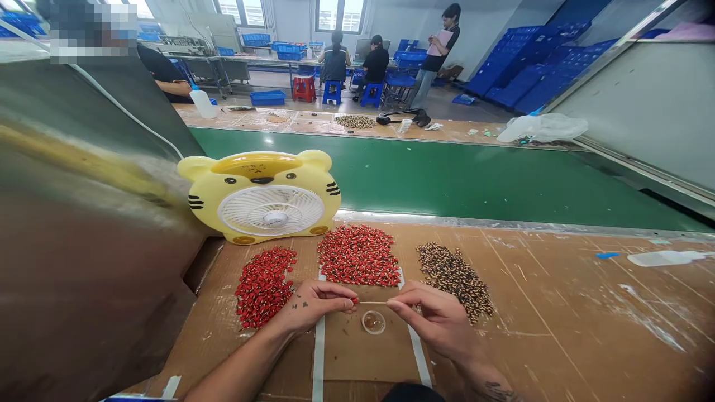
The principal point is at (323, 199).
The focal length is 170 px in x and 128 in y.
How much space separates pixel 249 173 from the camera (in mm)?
232

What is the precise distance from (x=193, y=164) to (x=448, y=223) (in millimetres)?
612

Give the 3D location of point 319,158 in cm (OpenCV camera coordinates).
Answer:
(-0.6, -7.9, 25.4)

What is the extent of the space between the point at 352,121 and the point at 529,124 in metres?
0.891

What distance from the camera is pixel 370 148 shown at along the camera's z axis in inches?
61.20

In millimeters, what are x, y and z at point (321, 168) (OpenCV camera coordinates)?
(-4, -63, 261)

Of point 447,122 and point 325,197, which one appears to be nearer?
point 325,197

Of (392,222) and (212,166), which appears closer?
(212,166)

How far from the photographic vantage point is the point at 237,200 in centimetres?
32.6

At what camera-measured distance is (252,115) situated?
1009 millimetres

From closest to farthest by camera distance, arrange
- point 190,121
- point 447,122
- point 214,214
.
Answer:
1. point 214,214
2. point 190,121
3. point 447,122

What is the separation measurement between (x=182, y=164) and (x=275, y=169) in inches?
4.61

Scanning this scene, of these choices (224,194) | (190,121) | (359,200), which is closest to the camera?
(224,194)

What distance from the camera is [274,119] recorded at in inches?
38.67

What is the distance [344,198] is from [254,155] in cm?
191.4

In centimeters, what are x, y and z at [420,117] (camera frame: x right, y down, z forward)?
(53.1, -59.2, 95.4)

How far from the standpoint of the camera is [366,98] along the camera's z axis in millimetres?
3239

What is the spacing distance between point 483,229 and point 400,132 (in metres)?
0.720

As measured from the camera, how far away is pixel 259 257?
39.3 cm

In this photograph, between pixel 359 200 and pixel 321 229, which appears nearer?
pixel 321 229

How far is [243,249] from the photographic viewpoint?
1.356 ft

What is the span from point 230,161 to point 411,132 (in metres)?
1.023

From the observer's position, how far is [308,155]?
0.248 metres
